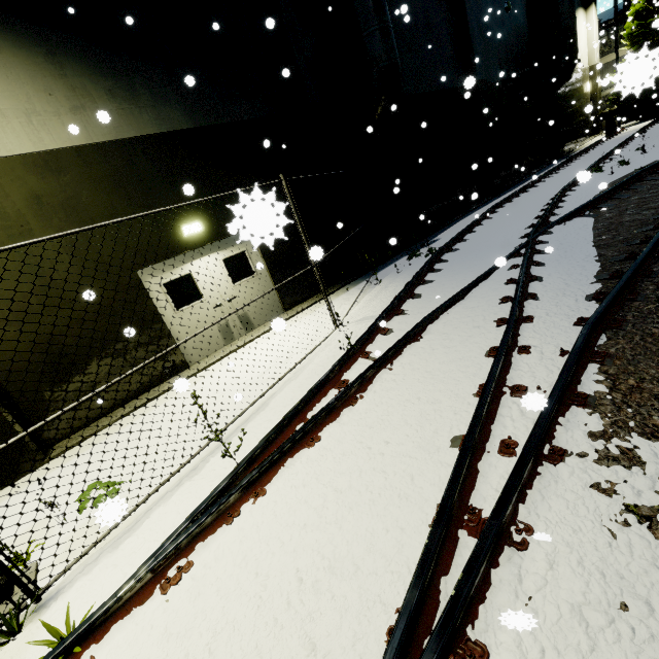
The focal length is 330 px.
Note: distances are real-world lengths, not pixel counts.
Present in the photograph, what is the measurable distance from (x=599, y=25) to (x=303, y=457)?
4118 centimetres

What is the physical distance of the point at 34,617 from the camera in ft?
9.53

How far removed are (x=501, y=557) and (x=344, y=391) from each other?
2.30m

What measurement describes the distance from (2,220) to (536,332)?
8713 millimetres

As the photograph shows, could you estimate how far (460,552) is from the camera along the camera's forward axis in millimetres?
2133

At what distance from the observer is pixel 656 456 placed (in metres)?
2.33

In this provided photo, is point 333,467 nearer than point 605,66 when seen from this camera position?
Yes

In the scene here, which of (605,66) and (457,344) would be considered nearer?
(457,344)

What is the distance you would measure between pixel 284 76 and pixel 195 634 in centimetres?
1038

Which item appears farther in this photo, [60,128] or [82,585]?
[60,128]

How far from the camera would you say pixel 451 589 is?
1952mm

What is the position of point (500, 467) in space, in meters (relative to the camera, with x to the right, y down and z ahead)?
(1.33, 1.08, 2.56)

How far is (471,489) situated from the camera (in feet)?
8.11

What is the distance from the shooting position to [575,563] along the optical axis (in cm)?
189

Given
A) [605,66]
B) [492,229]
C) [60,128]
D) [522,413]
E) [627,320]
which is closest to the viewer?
[522,413]

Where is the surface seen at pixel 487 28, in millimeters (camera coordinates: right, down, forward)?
(7574, -14432, 15789)

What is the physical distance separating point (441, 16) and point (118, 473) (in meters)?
18.8

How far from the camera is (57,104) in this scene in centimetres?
618

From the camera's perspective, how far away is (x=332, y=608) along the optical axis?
209cm

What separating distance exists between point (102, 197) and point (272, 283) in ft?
13.9

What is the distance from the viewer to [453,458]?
2795 millimetres

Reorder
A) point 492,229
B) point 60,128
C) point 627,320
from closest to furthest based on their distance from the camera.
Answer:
point 627,320 < point 60,128 < point 492,229

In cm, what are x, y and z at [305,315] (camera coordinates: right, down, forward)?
(-66, -38, 893)
